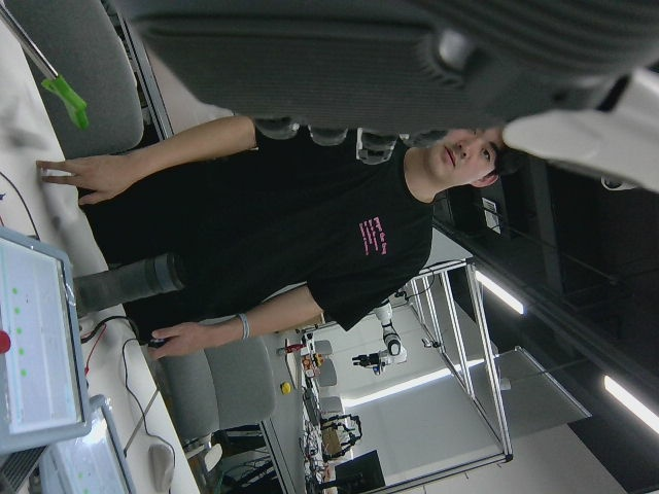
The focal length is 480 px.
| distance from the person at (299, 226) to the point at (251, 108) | 1306 millimetres |
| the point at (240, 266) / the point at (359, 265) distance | 375 millimetres |
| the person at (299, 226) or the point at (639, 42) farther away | The person at (299, 226) |
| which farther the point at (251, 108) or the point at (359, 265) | The point at (359, 265) |
